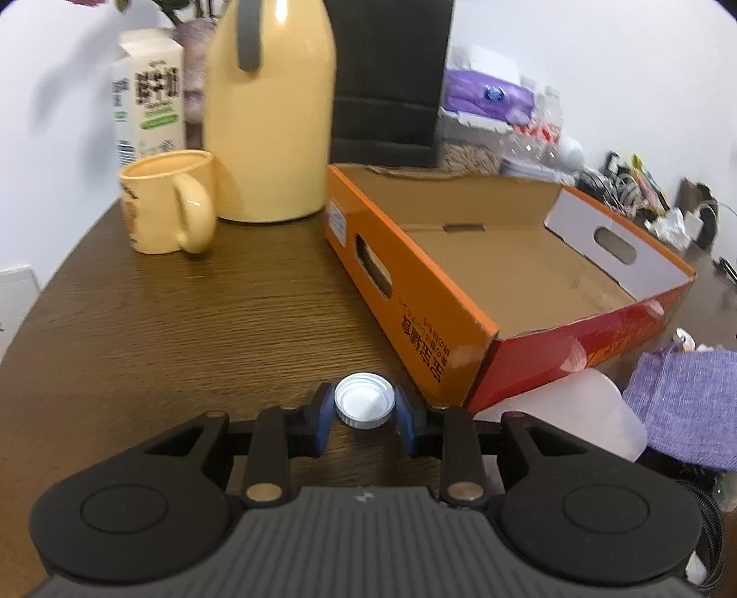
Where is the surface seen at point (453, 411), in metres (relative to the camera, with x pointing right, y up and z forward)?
(0.028, -0.033, 0.103)

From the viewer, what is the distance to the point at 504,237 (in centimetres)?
37.5

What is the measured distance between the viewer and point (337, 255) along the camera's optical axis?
0.954 feet

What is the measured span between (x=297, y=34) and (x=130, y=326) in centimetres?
28.1

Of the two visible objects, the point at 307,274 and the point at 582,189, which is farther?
the point at 582,189

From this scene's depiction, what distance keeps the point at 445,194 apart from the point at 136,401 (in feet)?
1.076

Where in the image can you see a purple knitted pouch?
(685,405)

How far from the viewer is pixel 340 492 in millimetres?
60

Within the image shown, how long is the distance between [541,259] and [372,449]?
0.295 m

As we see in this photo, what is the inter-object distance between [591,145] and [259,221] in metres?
0.780

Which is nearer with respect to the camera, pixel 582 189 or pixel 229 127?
pixel 229 127

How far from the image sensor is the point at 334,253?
0.976ft

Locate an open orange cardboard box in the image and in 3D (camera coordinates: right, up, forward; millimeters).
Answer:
[460, 258], at (91, 47, 319)

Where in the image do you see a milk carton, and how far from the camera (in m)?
(148, 91), 0.270 m

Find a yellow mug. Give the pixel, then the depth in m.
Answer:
(167, 207), 0.245 m

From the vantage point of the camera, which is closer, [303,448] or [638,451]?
[303,448]

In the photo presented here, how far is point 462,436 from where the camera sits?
84 mm

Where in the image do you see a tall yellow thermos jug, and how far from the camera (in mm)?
(272, 111), 268 mm

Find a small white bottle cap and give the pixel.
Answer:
(365, 401)

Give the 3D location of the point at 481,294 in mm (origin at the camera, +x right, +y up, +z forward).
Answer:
(96, 11, 275)

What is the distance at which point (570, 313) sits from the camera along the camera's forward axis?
0.269m

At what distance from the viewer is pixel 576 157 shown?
570 millimetres

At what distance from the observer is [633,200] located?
627mm
